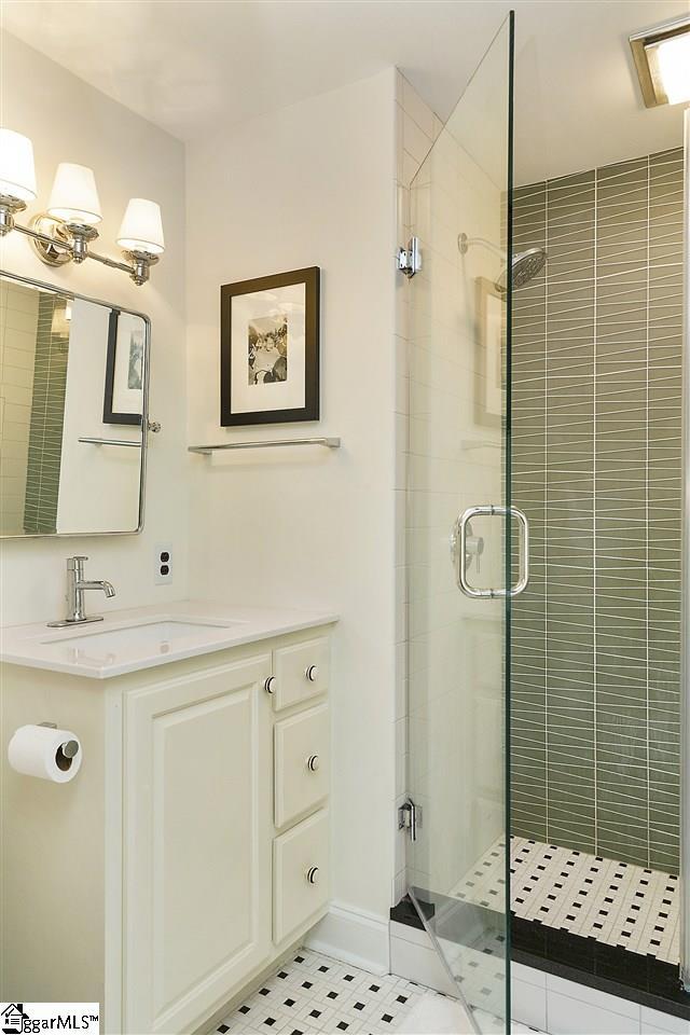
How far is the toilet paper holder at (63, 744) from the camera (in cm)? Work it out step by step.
Endpoints: (38, 725), (75, 755)
True size ≈ 9.4 cm
Apparent size = sqrt((75 - 38)^2 + (755 - 725)^2) = 48 px
Focal length ≈ 710 px
Depth = focal length * true size / apparent size = 710 * 9.4 / 48 = 139.0 cm
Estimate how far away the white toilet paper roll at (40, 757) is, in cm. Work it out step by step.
Endpoints: (7, 754), (82, 754)
True size ≈ 14.8 cm
Apparent size = 82 - 7 = 75 px
Depth = focal length * true size / apparent size = 710 * 14.8 / 75 = 140.1 cm
